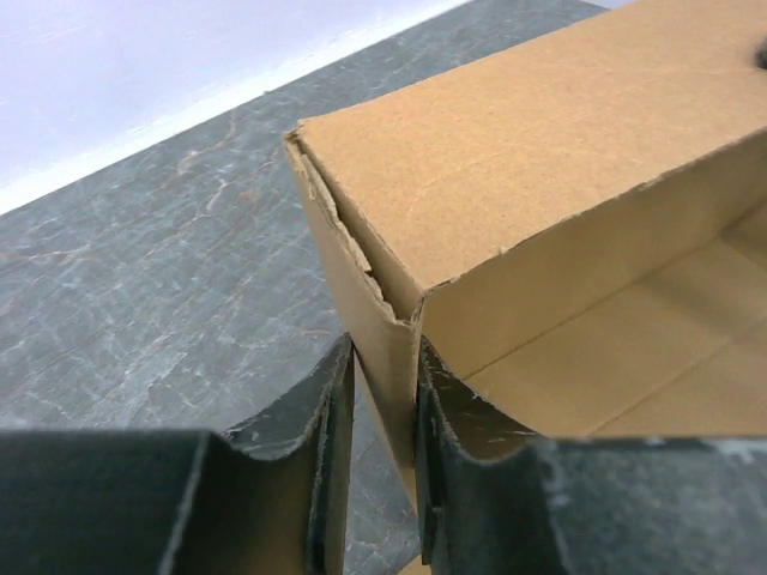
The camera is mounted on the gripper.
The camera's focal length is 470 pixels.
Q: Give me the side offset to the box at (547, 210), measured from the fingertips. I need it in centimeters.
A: 3.4 centimeters to the right
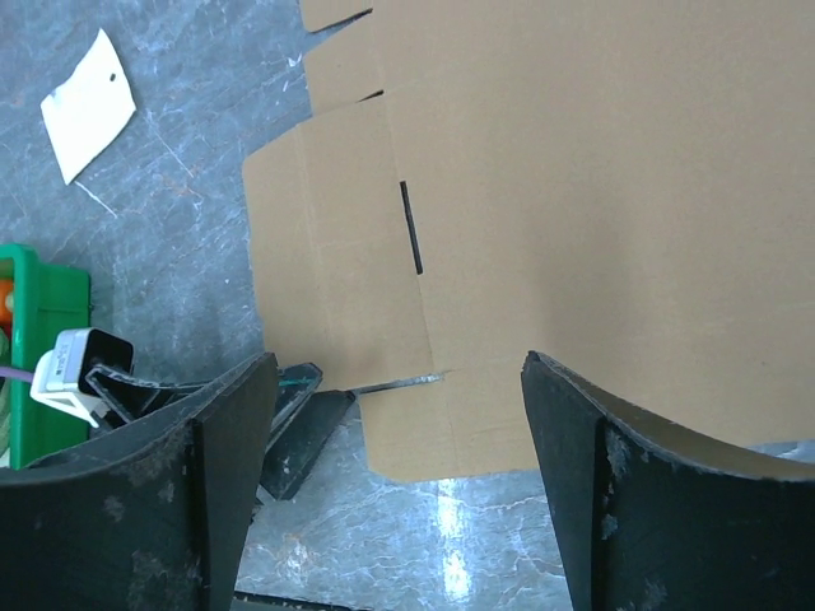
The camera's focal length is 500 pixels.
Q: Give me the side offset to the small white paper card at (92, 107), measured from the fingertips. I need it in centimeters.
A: 27.2 centimeters to the left
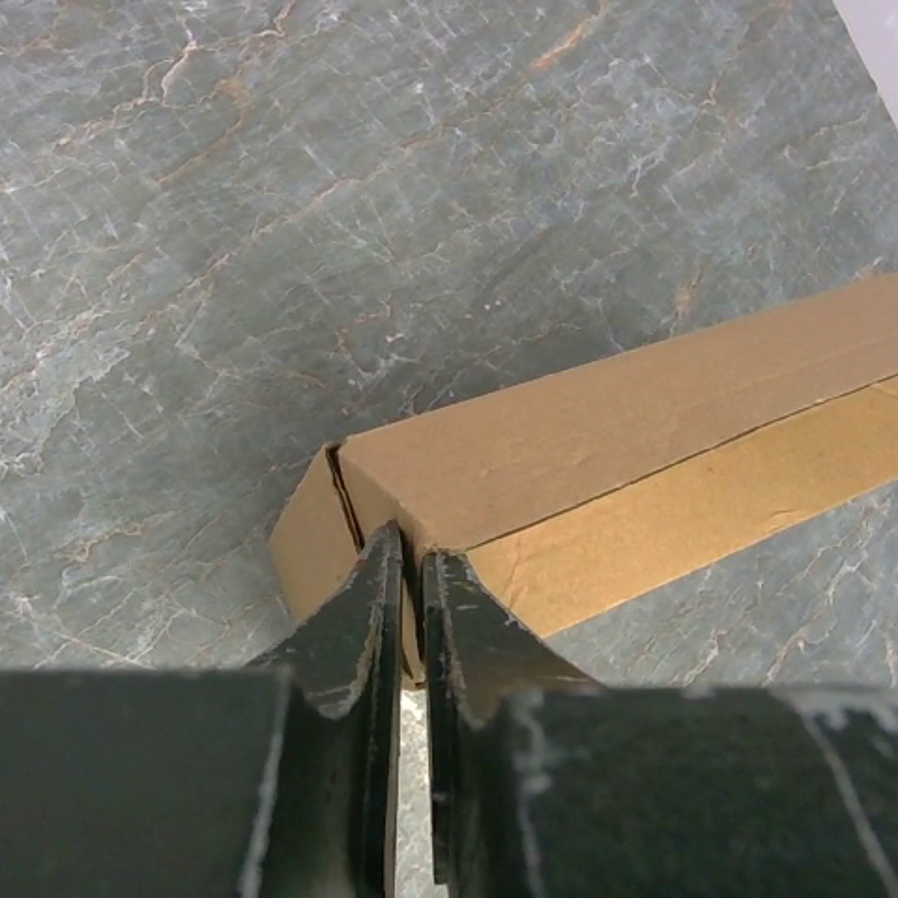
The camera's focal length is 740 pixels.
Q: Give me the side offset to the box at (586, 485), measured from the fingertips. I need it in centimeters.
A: 4.0 centimeters to the right
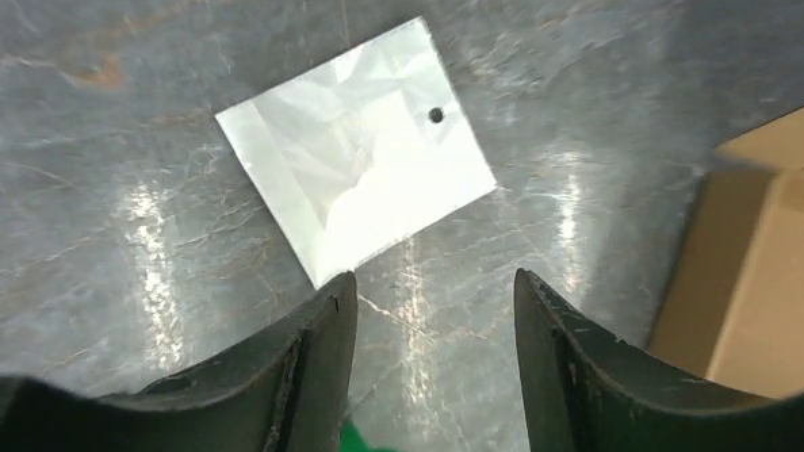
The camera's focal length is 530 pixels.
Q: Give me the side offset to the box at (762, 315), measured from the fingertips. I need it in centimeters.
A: 23.4 centimeters to the right
